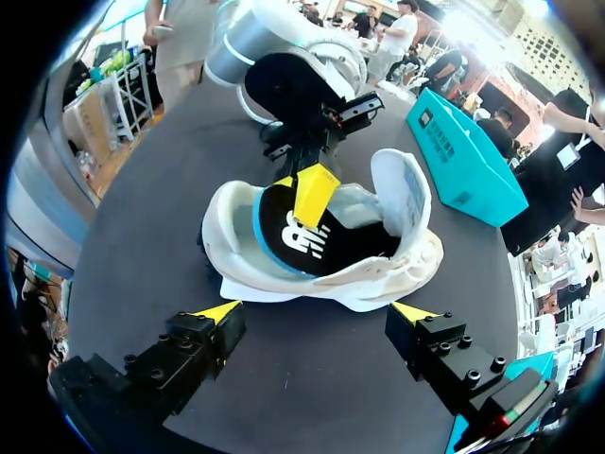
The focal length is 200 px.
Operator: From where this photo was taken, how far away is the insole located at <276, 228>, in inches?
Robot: 4.6 inches
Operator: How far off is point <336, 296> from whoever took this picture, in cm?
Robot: 18.3 centimeters
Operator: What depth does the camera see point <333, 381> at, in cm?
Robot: 17.7 centimeters
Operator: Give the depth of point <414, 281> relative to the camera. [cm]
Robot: 19.7 centimeters
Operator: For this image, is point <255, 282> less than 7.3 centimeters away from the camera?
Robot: no
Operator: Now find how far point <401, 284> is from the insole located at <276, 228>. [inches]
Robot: 5.8 inches
